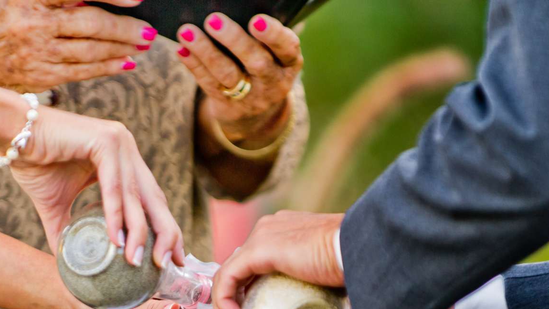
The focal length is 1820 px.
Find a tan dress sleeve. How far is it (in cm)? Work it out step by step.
Location: (281, 161)
Edge pixels: (219, 198), (310, 123)
Size in pixels = √((310 - 219)² + (198 - 123)²) = 118 px
Real size ≈ 10.8 cm
Distance = focal length · real size / size in pixels = 1820 · 10.8 / 118 = 166.6 cm
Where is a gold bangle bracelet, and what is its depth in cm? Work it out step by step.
Location: (255, 150)
Edge pixels: (216, 141), (294, 129)
Size in pixels = √((294 - 216)² + (141 - 129)²) = 79 px
Real size ≈ 7.1 cm
Distance = focal length · real size / size in pixels = 1820 · 7.1 / 79 = 163.6 cm
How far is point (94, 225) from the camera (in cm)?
121.5
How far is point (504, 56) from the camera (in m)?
1.07
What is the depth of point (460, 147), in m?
1.08
